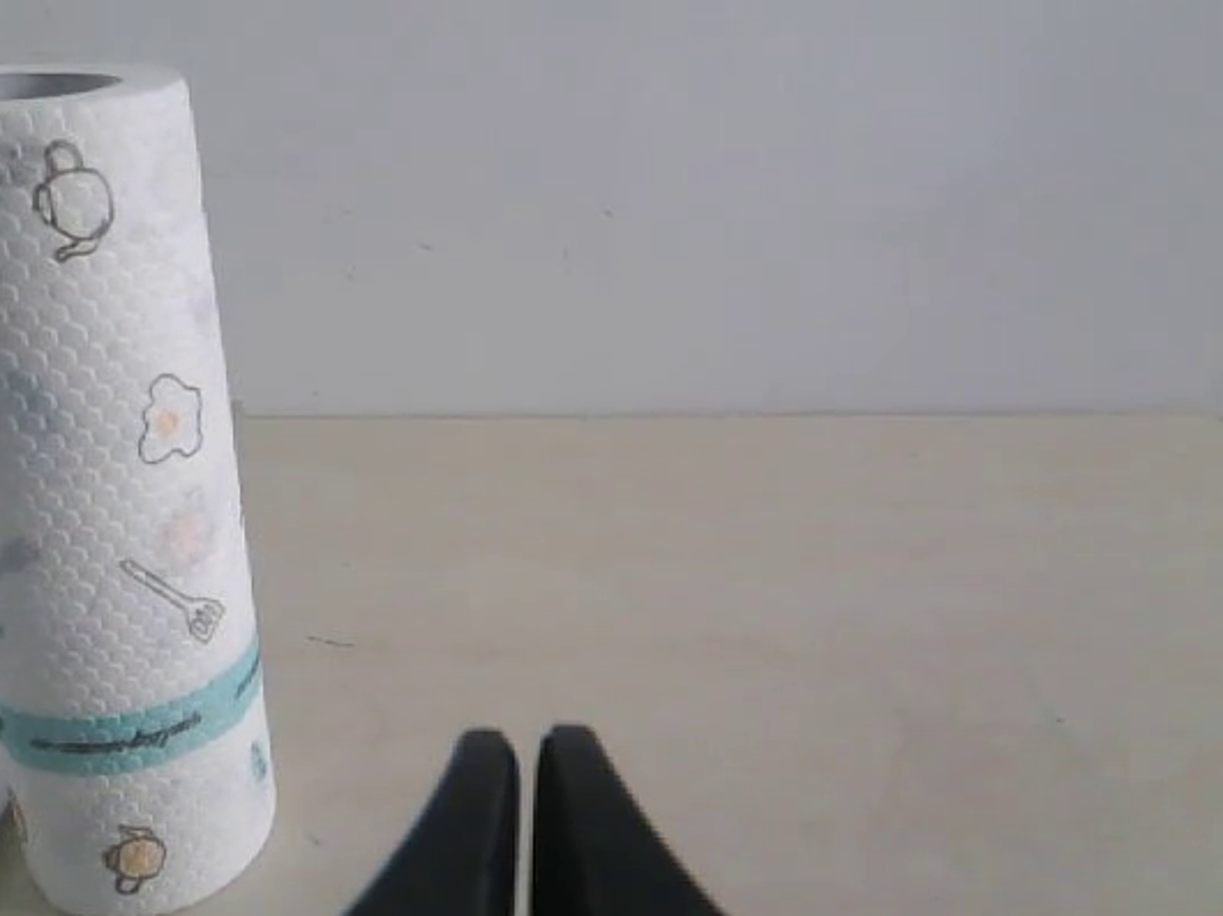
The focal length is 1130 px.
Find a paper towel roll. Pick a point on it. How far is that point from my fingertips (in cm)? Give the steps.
Where the fingertips would meet: at (531, 806), depth ≈ 12.0 cm
Paper towel roll: at (28, 194), depth ≈ 26.4 cm
Ahead = object depth - fingertip depth = 26.4 - 12.0 = 14.4 cm
Right of the fingertips ≈ -11.6 cm
Down from the fingertips ≈ -10.3 cm
Straight-line distance = √(ahead² + right² + down²) = √(14.4² + (-11.6)² + (-10.3)²) = 21.2 cm
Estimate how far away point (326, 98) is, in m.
0.619
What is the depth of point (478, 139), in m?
0.627
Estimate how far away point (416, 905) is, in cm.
8.2
